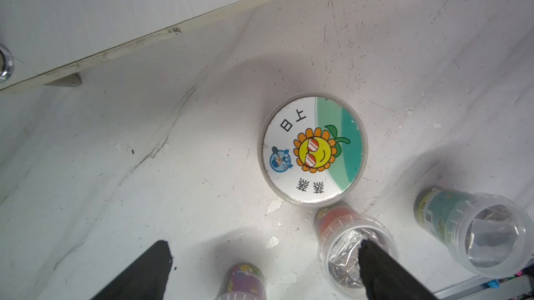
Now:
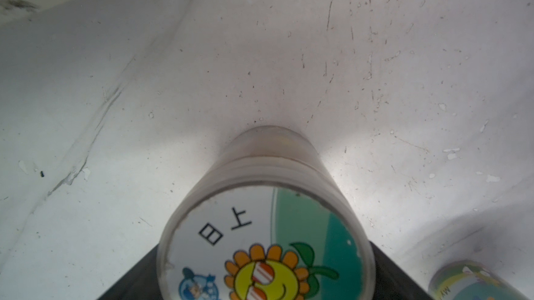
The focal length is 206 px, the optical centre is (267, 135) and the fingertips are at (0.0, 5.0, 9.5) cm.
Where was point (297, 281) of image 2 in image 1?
[330, 147]
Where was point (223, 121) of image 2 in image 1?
[264, 102]
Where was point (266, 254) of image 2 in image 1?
[313, 134]
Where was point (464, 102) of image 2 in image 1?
[409, 79]
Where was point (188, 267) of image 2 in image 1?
[274, 146]
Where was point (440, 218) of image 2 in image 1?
[411, 156]
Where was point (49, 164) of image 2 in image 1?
[138, 143]
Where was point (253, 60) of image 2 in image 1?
[281, 62]
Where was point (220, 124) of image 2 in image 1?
[262, 104]
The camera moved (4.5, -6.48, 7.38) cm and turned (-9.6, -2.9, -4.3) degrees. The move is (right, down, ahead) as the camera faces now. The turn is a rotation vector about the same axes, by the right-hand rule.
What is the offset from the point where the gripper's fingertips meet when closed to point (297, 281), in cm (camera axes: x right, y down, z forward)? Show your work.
Match in image 1: (330, 147)
Lens distortion: small
Without the rotation = (330, 147) rotated by (9.6, 2.9, 4.3) degrees = (342, 118)
Parallax in y = 118 - 281 = -163 px
Pixels from centre = 118 - 135 = -17 px
Depth = (focal length * move down - pixels from centre * move ahead) / parallax = (206 * (-6.48) - (-17) * 7.38) / (-163) = (-1334.88 - (-125.46)) / (-163) = -1209.42 / (-163) = 7.4 cm
Right of the camera ≈ 1.1 cm
Down from the camera ≈ 4.9 cm
Offset = (right, down, depth) - fingertips = (1.1, 4.9, 7.4) - (0.0, 5.0, 9.5) = (1.1, -0.1, -2.1) cm
Between the fingers? maybe
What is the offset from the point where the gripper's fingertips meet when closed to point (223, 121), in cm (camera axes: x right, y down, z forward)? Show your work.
Match in image 1: (264, 102)
Lens distortion: small
Without the rotation = (264, 102) rotated by (9.6, 2.9, 4.3) degrees = (278, 66)
Parallax in x = 278 - 223 = 55 px
Pixels from centre = 278 - 267 = 11 px
Depth = (focal length * move right - pixels from centre * move ahead) / parallax = (206 * 4.5 - 11 * 7.38) / 55 = (927 - 81.18) / 55 = 845.82 / 55 = 15.4 cm
Right of the camera = (x - centre x) * depth / focal length = (223 - 267) * 15.4 / 206 = -3.3 cm
Down from the camera = (y - centre y) * depth / focal length = (121 - 135) * 15.4 / 206 = -1.0 cm
Offset = (right, down, depth) - fingertips = (-3.3, -1.0, 15.4) - (0.0, 5.0, 9.5) = (-3.3, -6.0, 5.9) cm
Between the fingers? no
